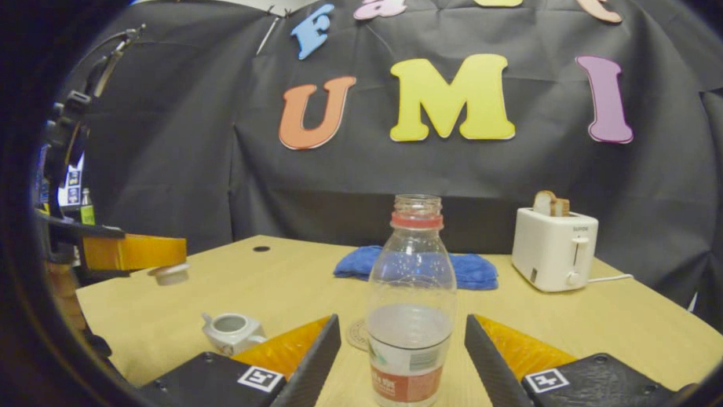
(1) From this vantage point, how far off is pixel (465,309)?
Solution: 359 mm
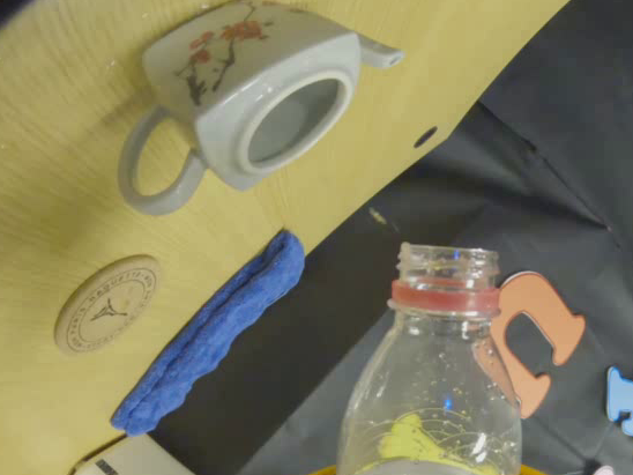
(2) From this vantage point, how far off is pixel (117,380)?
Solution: 356 mm
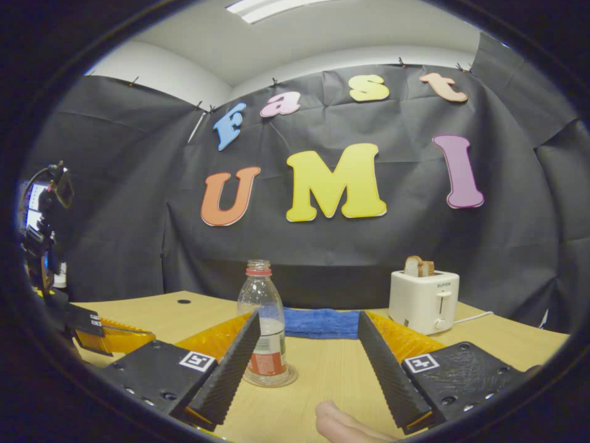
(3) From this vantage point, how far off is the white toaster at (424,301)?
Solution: 326 mm
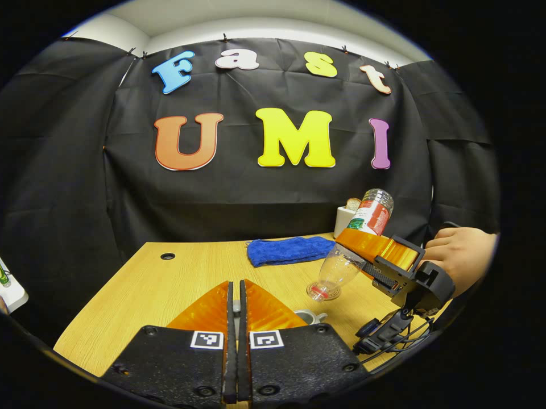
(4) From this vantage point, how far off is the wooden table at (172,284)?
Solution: 375 mm
